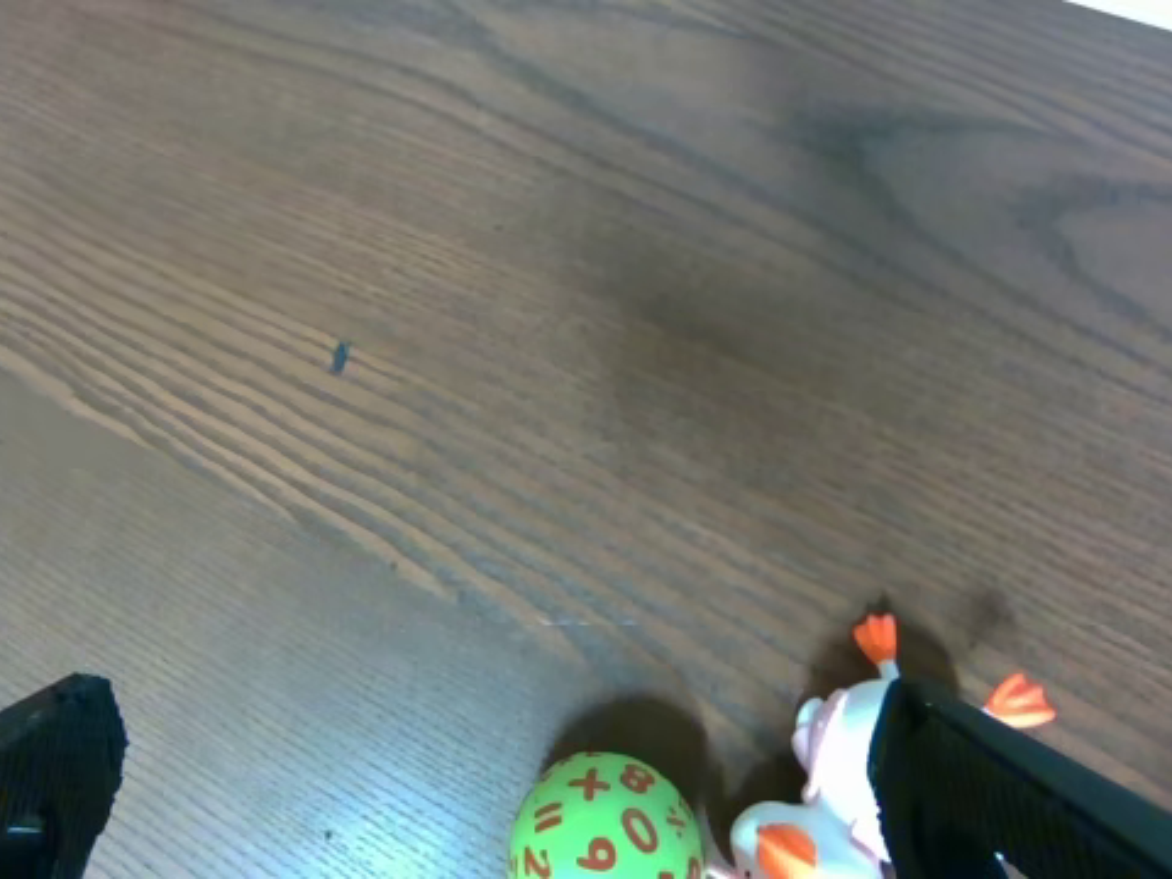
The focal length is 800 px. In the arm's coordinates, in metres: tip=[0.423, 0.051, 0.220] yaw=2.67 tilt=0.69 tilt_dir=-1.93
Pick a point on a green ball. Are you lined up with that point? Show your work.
Green ball: pixel (604, 826)
Going straight down, the gripper lands at: (534, 655)
Offset right in the image ≈ 0.024 m
Offset up in the image ≈ -0.051 m
Image right, in the arm's axes = (cos(yaw), sin(yaw)) = (cos(2.67), sin(2.67)) = (-0.891, 0.454)
Image up, in the arm's axes = (-sin(yaw), cos(yaw)) = (-0.454, -0.891)
Move = offset right × image right + offset up × image up = 0.024 × (-0.891, 0.454) + (-0.051) × (-0.454, -0.891) = (0.002, 0.056) m
Goal = tip + move = (0.423, 0.051) + (0.002, 0.056) = (0.425, 0.107) m
Distance to move = √(0.002² + 0.056²) = 0.056 m
Lined up (within 0.02 m)? 0.056 ≥ 0.02, so no
